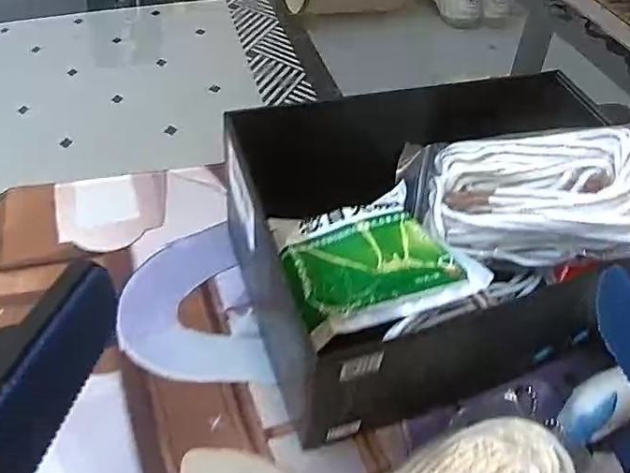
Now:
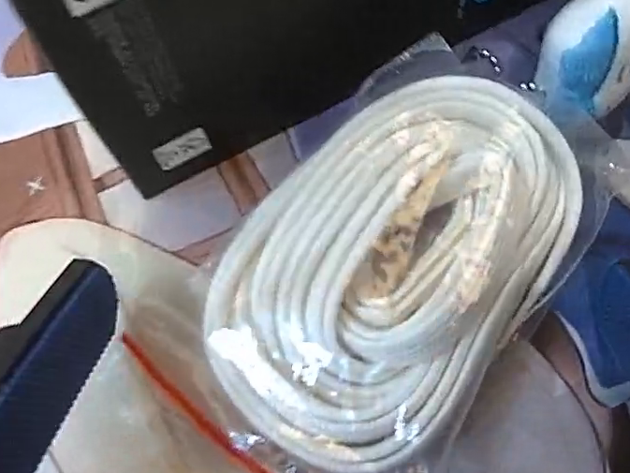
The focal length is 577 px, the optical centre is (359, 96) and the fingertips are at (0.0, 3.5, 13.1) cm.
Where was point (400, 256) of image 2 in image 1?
out of view
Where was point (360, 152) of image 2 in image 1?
[454, 459]
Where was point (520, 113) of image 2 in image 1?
[549, 448]
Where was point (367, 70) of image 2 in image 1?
[456, 397]
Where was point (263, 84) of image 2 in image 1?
[397, 398]
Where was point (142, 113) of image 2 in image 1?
[341, 414]
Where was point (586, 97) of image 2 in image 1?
[587, 434]
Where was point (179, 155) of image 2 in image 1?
[340, 432]
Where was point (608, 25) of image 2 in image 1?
[610, 402]
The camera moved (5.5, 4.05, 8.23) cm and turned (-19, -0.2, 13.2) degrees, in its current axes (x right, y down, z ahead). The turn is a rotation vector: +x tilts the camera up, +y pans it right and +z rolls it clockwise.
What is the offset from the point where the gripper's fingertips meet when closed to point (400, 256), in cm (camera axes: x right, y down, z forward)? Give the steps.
In image 1: out of view, so can't triangulate
Depth by eye ≈ 10.0 cm
Right of the camera = (x - centre x) · depth / focal length = (400 - 359) · 10.0 / 577 = 0.7 cm
Down from the camera = (y - centre y) · depth / focal length = (256 - 96) · 10.0 / 577 = 2.8 cm
Offset = (right, down, depth) - fingertips = (0.7, 2.8, 10.0) - (0.0, 3.5, 13.1) = (0.7, -0.7, -3.1) cm
Between the fingers? maybe
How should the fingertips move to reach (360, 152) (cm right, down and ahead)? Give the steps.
In image 1: (454, 459)
Lens distortion: too large to triangulate
Depth by eye ≈ 11.1 cm
Right of the camera = (x - centre x) · depth / focal length = (360 - 359) · 11.1 / 577 = 0.0 cm
Down from the camera = (y - centre y) · depth / focal length = (152 - 96) · 11.1 / 577 = 1.1 cm
Offset = (right, down, depth) - fingertips = (0.0, 1.1, 11.1) - (0.0, 3.5, 13.1) = (0.0, -2.4, -2.0) cm
Between the fingers? no
